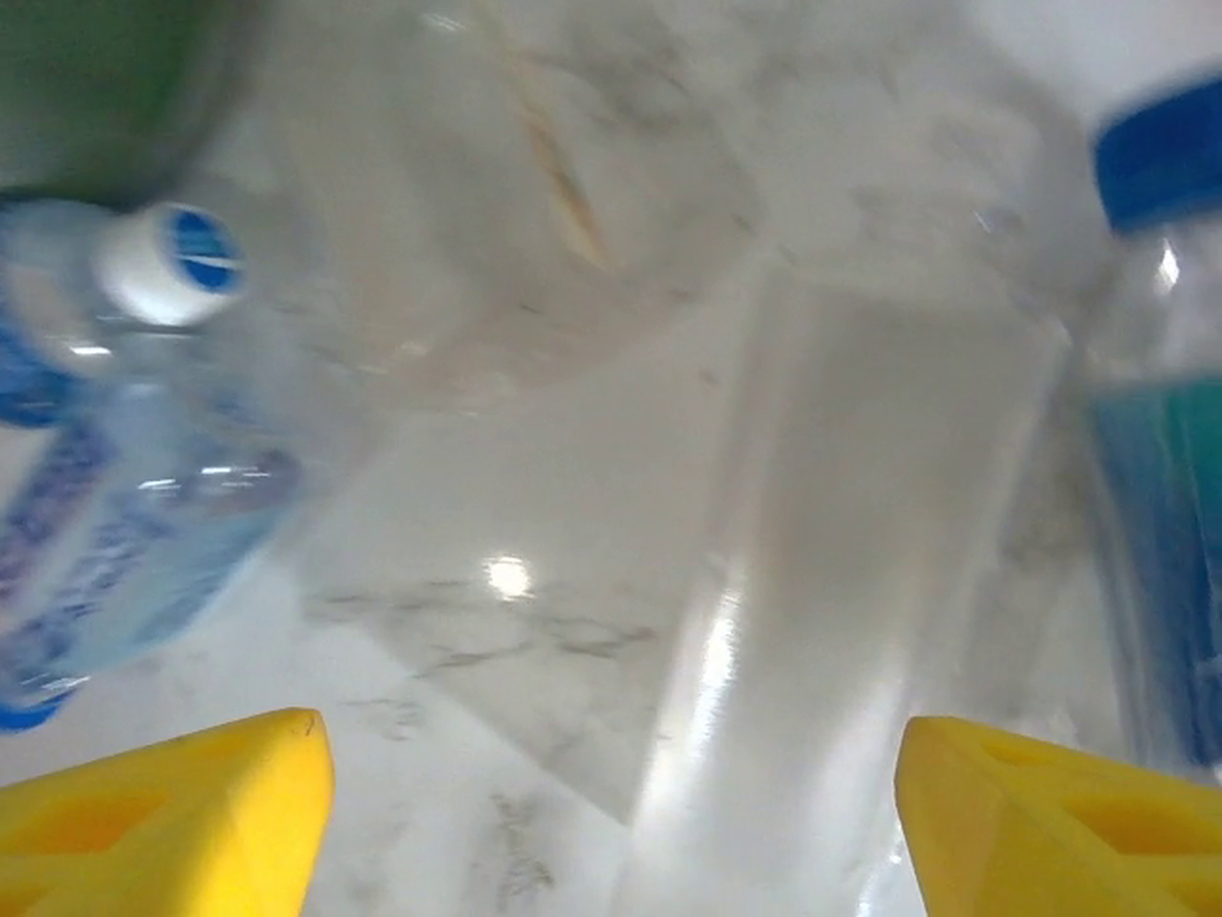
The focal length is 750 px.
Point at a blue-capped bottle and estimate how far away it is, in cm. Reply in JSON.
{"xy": [163, 478], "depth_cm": 19.8}
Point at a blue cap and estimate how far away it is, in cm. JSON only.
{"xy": [1159, 151], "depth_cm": 13.5}
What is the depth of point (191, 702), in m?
0.280
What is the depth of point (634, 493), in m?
0.211
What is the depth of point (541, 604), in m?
0.226
